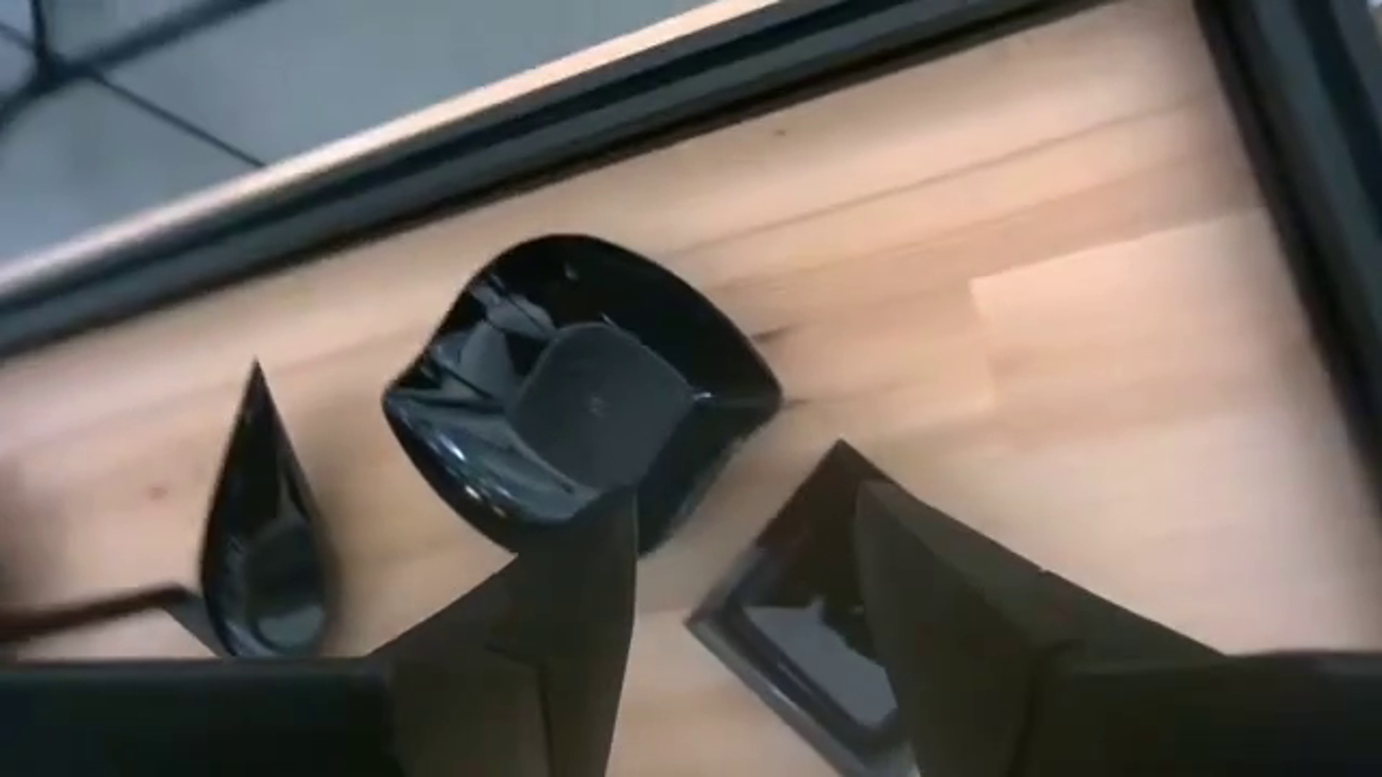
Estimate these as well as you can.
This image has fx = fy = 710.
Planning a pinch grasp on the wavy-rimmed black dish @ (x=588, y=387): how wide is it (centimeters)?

~8.7 cm

